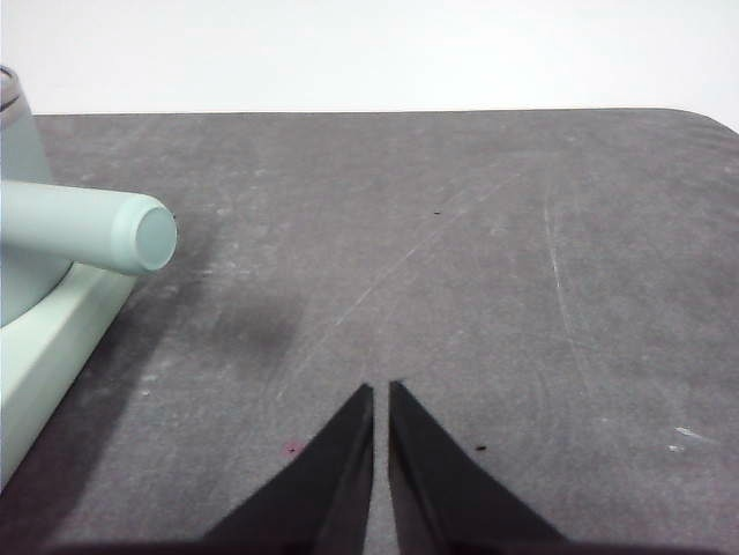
From where this photo was taken, how far away is point (448, 102)?
A) 79.2 inches B) 26.4 inches C) 137.3 inches D) 45.7 inches
B)
depth of point (192, 145)
A) 7.9 inches B) 22.8 inches C) 13.5 inches D) 38.7 inches
B)
Camera-to-point (39, 276) range?
A) 4.5 inches B) 9.8 inches
B)
Estimate the distance that separates point (532, 468) and point (192, 145).
A) 37.3 inches B) 19.6 inches
B)
distance from camera to point (575, 295)?
A) 6.3 inches B) 13.7 inches
B)
